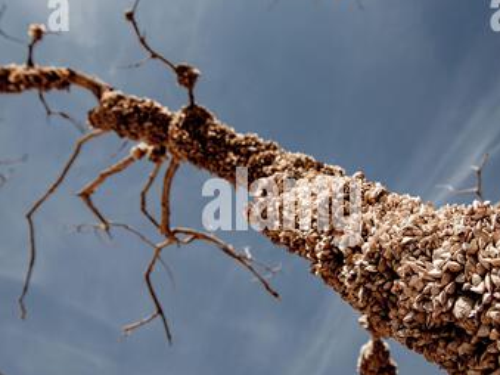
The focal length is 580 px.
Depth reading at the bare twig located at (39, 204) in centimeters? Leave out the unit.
56.6

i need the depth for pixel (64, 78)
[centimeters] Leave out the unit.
53.7

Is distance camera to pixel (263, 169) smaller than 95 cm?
yes

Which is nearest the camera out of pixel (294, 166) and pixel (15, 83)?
pixel (294, 166)

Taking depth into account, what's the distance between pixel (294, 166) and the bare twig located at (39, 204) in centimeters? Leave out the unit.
31.1

